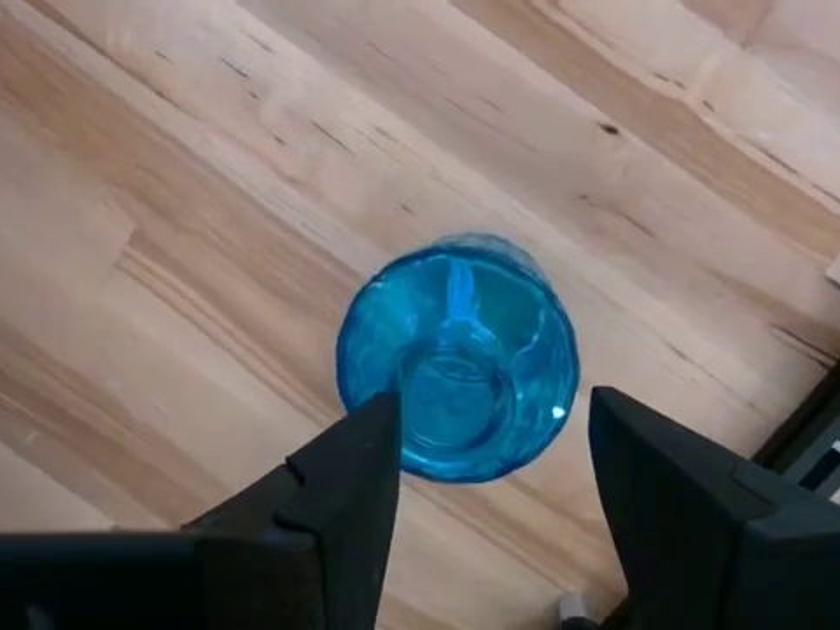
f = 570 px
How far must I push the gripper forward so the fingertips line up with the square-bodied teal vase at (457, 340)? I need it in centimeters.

The square-bodied teal vase at (457, 340): 1.9 centimeters.

